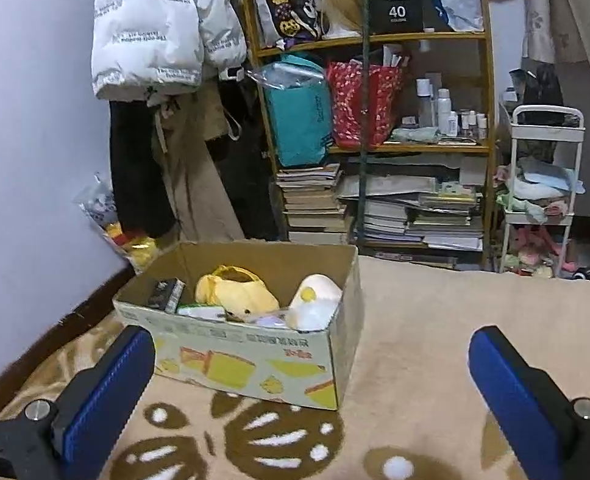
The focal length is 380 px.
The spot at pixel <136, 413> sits 36.9 cm from the camera.
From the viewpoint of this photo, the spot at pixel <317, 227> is 123.7 cm away.
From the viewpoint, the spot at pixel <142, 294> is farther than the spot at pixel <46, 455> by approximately 36.5 cm.
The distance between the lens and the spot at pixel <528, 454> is 6.4 cm.
